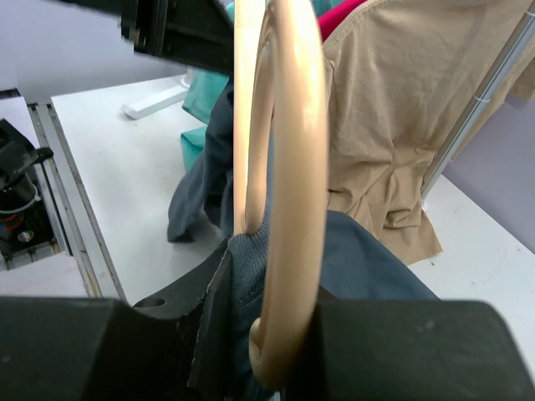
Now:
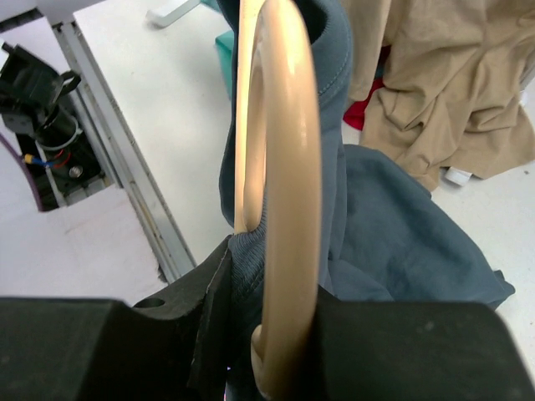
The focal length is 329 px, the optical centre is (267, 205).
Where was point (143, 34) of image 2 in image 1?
[115, 122]
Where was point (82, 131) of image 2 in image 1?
[40, 199]
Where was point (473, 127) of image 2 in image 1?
[389, 224]
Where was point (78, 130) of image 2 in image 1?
[37, 197]
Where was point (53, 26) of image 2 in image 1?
[28, 105]
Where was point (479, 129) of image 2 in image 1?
[394, 226]
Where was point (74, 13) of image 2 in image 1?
[52, 97]
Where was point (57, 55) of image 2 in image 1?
[27, 129]
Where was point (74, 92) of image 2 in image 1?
[39, 163]
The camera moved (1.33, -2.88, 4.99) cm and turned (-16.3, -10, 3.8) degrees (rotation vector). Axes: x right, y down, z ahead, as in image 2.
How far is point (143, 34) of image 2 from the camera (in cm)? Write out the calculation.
Same point in image 1: (115, 122)
Lens distortion: small
With the camera's turn undone = (115, 122) rotated by (16.3, 10, -3.8) degrees = (159, 31)
Disparity in x = 159 - 143 = 16 px
Pixels from centre = 159 - 267 = -108 px
Depth = (focal length · move right - pixels from centre · move ahead) / disparity = (329 · 1.33 - (-108) · 4.99) / 16 = (437.57 - (-538.92)) / 16 = 976.49 / 16 = 61.0 cm
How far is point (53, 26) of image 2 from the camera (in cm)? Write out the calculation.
Same point in image 1: (28, 105)
Lens distortion: small
With the camera's turn undone = (28, 105) rotated by (16.3, 10, -3.8) degrees = (75, 24)
Disparity in x = 75 - 53 = 22 px
Pixels from centre = 75 - 267 = -192 px
Depth = (focal length · move right - pixels from centre · move ahead) / disparity = (329 · 1.33 - (-192) · 4.99) / 22 = (437.57 - (-958.08)) / 22 = 1395.65 / 22 = 63.4 cm
